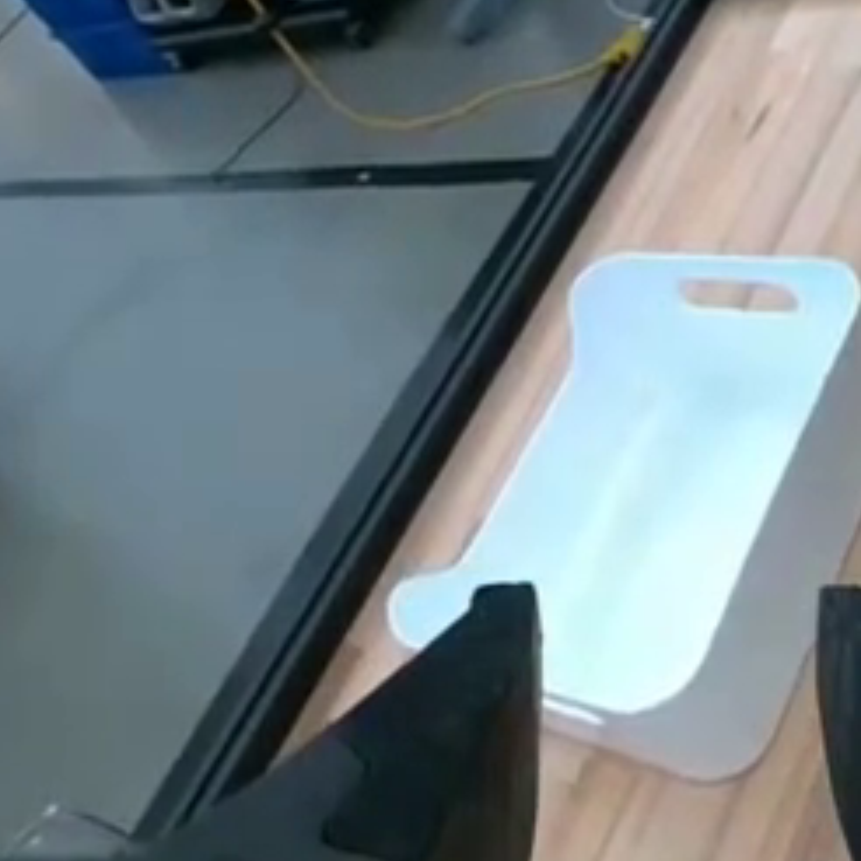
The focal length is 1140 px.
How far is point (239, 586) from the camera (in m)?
2.060
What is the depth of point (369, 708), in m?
0.079
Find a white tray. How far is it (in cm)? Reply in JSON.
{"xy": [670, 523], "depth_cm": 50.0}
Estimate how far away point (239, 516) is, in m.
2.185
